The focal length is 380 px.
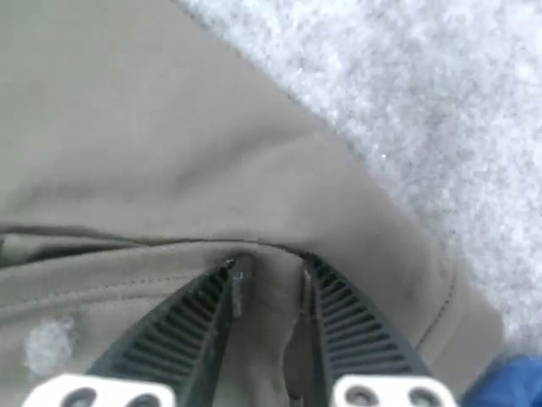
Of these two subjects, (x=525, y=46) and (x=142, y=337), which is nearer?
(x=142, y=337)

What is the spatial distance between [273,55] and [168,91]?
0.04 meters

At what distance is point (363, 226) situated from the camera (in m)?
0.14

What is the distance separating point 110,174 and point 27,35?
0.158 ft

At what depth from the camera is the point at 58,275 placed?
0.413ft

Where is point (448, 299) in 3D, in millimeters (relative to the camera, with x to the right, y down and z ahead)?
(70, 39, 150)

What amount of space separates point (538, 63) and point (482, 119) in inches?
1.26

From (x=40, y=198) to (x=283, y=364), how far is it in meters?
0.10

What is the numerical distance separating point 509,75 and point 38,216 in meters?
0.17

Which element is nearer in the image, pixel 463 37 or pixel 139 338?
pixel 139 338

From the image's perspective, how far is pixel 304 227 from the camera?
139mm

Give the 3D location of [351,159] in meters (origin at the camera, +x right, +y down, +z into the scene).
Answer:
(0.030, -0.015, 0.140)

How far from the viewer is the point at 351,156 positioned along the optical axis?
0.14 meters

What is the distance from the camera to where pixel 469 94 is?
0.14 meters

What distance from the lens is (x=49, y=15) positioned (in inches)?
4.58

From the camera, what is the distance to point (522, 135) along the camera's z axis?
150mm

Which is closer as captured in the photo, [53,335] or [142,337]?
[142,337]

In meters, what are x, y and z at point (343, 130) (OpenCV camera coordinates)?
(0.027, -0.025, 0.137)

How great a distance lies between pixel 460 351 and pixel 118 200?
0.464 ft

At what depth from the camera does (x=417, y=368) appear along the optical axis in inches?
3.47

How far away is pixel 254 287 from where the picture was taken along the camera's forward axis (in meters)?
0.14
